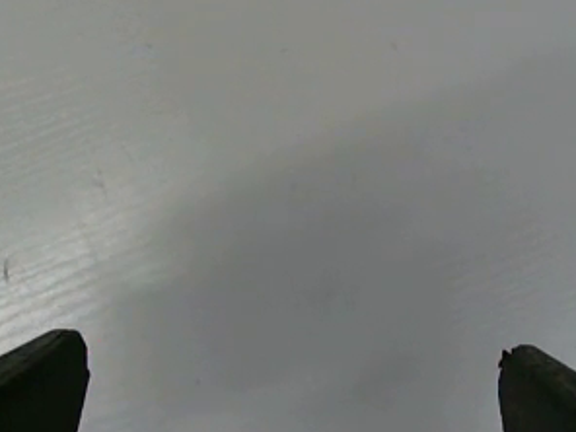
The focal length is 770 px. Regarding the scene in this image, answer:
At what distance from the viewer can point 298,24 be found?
325 millimetres

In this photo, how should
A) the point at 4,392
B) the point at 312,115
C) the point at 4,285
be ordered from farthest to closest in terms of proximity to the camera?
the point at 312,115 → the point at 4,285 → the point at 4,392

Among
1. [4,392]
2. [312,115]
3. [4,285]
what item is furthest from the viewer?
[312,115]

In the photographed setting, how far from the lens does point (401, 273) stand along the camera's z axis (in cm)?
32.5

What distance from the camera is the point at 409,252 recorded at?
326mm

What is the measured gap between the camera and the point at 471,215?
1.086 ft

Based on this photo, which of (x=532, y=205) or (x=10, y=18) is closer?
(x=10, y=18)

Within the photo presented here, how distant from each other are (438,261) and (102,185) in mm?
144

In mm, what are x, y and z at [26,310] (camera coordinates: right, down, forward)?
(-103, 37, 304)

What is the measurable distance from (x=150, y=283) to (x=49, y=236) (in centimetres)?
4.4

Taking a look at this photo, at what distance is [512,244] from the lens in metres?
0.333

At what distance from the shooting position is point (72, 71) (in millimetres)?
311

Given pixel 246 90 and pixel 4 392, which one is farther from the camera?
pixel 246 90

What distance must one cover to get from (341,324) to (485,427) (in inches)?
3.15

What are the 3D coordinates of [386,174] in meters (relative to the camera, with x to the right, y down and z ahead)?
(0.042, -0.018, 0.327)

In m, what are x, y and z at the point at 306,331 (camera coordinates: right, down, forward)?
(0.008, 0.049, 0.319)

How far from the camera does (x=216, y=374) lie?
1.026ft

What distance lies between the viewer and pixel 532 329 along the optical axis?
33.2 centimetres

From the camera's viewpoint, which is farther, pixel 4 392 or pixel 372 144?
pixel 372 144

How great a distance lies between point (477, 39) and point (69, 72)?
17.2cm

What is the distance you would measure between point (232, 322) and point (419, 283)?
3.21 inches

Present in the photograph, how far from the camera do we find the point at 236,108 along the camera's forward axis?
319 millimetres

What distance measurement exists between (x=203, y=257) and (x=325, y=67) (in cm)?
9.5
